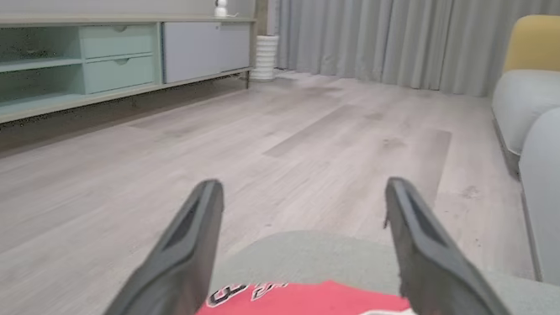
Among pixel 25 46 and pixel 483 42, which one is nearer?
pixel 25 46

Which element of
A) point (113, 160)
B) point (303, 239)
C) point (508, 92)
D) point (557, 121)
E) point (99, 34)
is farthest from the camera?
point (508, 92)

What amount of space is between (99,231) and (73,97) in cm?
88.0

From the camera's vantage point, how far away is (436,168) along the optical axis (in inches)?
66.67

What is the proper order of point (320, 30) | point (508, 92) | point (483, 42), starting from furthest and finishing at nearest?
1. point (320, 30)
2. point (483, 42)
3. point (508, 92)

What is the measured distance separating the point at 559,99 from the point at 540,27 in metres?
1.276

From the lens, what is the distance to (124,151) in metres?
1.702

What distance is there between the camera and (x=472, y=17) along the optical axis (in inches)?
127.41

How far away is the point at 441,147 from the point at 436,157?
0.572 feet

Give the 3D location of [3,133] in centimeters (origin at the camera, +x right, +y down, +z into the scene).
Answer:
(-119.4, -10.6, 181.9)

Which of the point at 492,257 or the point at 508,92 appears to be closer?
the point at 492,257

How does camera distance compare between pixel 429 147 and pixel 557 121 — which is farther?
pixel 429 147

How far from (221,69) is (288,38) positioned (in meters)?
1.465

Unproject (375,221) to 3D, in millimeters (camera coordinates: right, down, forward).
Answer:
(291, 195, 1242)

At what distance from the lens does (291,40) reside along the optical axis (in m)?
3.926

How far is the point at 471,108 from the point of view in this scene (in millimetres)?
2846

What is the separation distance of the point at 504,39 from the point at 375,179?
2392 mm

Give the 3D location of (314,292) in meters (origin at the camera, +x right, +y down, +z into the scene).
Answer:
(0.024, 0.095, 0.286)

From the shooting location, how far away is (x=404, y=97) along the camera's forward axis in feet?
10.235

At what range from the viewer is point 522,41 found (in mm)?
2492

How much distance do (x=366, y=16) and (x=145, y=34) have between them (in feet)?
7.201

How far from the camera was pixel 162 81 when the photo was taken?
2.192 metres

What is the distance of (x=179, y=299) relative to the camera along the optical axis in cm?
7.8
